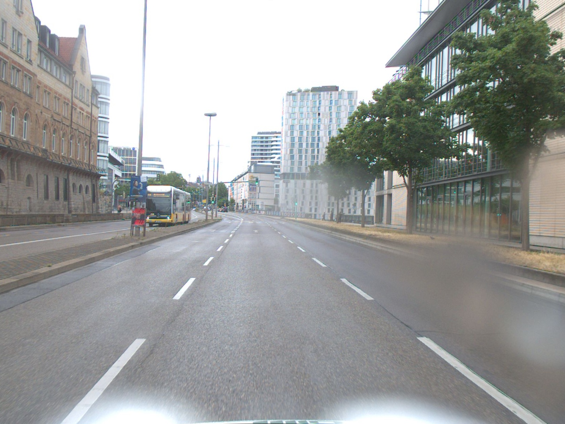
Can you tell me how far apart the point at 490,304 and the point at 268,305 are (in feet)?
12.7

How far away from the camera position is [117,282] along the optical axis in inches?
472

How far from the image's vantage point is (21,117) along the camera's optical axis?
4832 centimetres

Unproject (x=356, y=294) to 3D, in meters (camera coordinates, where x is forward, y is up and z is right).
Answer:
(10.96, -1.50, 1.41)

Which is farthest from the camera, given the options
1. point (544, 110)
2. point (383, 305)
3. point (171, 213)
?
point (171, 213)

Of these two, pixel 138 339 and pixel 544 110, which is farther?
pixel 544 110

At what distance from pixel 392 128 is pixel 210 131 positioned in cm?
3744

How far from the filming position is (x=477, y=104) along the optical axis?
21632 mm

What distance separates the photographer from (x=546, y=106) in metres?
20.5

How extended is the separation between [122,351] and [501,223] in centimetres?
3337

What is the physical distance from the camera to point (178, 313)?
8.54m

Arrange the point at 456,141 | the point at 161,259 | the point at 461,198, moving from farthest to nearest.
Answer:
the point at 461,198 > the point at 456,141 > the point at 161,259

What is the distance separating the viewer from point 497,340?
7140mm

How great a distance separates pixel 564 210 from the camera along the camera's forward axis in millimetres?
27787

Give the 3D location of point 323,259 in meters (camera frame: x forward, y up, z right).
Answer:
(19.50, -1.54, 1.40)

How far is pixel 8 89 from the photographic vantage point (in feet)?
150

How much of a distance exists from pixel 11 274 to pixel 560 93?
16943mm

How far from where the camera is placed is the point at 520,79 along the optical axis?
61.4 ft

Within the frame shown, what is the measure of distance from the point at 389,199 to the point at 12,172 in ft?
126

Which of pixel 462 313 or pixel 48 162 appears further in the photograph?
pixel 48 162

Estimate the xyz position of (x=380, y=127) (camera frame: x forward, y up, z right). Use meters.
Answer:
(35.18, 4.93, 5.99)

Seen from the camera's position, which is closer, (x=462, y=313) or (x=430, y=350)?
(x=430, y=350)

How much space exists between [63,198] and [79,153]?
9129 millimetres
